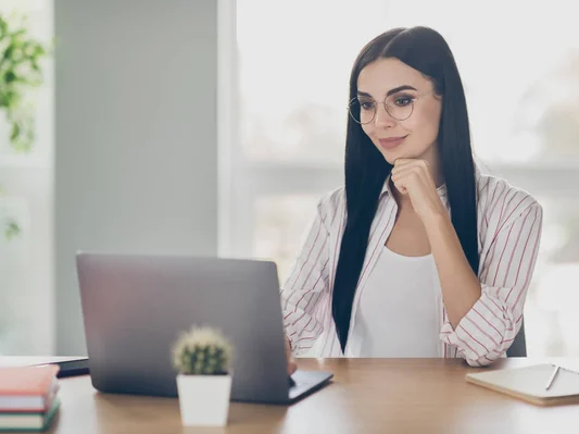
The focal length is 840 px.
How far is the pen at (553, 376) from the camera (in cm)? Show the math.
Edge pixels: (558, 365), (546, 390)
Real span across the view ≈ 4.9 cm
Span in pixels = √((558 − 546)² + (390 − 365)²) = 28 px
Distance from the camera = focal length × real span / span in pixels = 840 × 4.9 / 28 = 147.0 cm
